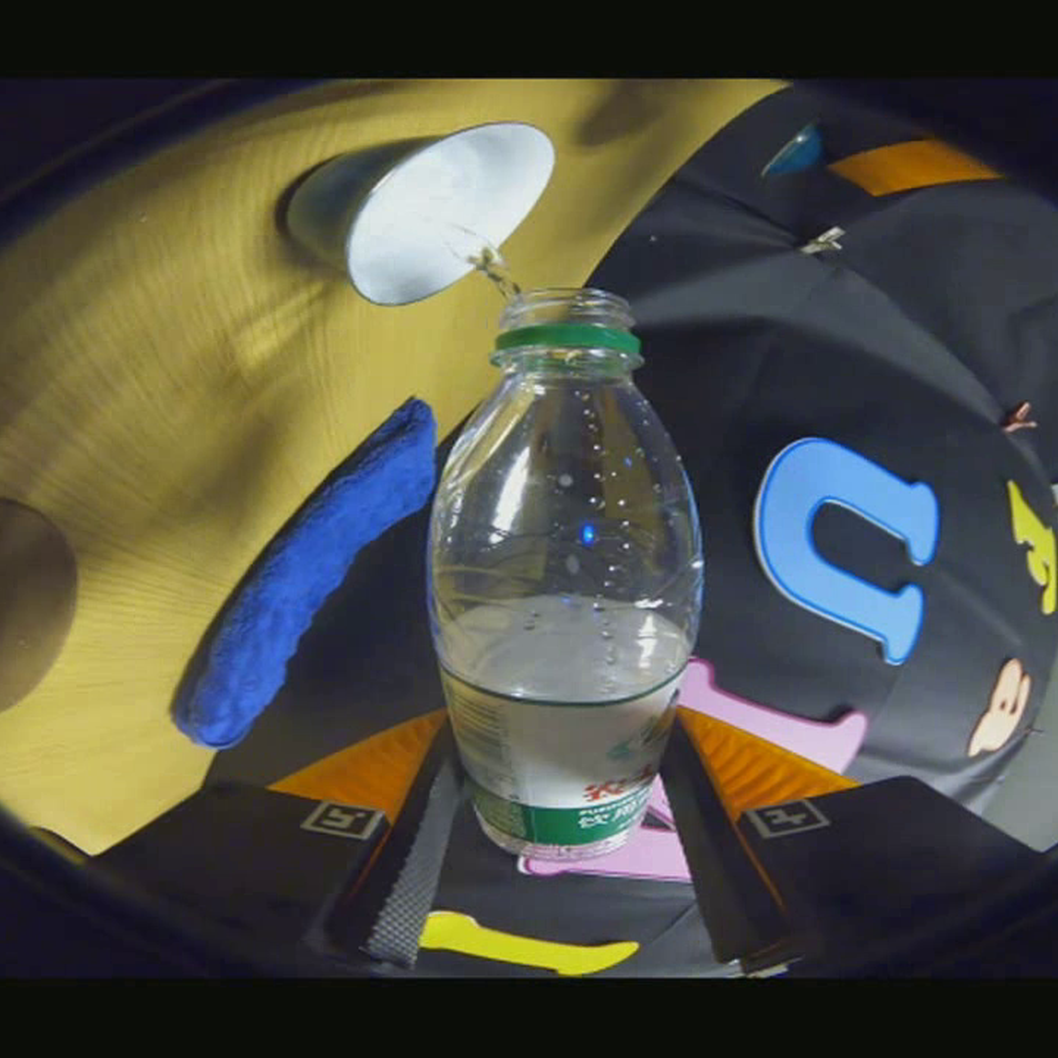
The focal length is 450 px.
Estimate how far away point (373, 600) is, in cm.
40.2
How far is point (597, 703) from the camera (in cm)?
9.4
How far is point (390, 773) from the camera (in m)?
0.097
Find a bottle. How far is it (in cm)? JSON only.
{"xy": [566, 588], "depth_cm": 8.9}
